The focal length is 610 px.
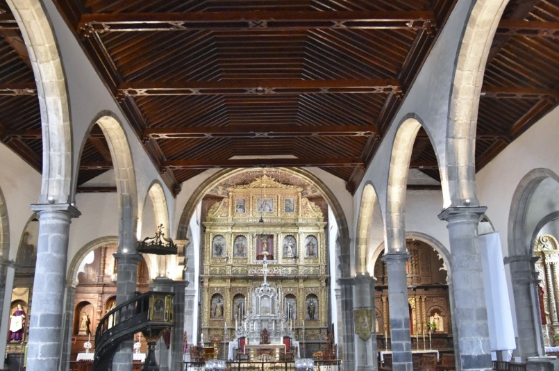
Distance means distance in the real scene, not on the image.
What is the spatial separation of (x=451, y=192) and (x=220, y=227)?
63.0 feet

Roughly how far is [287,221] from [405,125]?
15.8 meters

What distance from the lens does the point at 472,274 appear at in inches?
345

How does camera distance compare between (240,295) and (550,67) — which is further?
(240,295)

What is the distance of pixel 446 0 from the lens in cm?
871

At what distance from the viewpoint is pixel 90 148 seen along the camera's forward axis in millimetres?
16084

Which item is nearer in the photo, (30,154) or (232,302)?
(30,154)

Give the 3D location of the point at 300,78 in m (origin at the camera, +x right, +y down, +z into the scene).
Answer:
(0.46, -2.36, 13.26)

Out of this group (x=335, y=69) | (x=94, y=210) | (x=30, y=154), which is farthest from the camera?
(x=94, y=210)

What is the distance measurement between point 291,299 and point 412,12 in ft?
62.5

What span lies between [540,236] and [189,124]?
1239cm

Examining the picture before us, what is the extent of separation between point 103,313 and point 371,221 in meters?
12.2

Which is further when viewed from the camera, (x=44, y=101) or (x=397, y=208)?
(x=397, y=208)

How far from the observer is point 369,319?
683 inches

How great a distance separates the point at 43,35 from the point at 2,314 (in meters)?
8.53

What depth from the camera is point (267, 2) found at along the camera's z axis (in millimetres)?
9885

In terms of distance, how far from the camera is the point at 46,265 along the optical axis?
8.86 metres

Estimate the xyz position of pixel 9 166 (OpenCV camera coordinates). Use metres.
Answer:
(-6.26, -0.45, 14.18)

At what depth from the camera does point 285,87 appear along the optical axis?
38.2ft

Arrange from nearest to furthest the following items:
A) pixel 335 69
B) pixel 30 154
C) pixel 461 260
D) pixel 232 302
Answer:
pixel 461 260
pixel 335 69
pixel 30 154
pixel 232 302

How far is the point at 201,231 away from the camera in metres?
27.3

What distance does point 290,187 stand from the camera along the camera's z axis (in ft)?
91.9

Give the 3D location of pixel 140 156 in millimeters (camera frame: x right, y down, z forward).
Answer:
(-3221, -671, 14130)
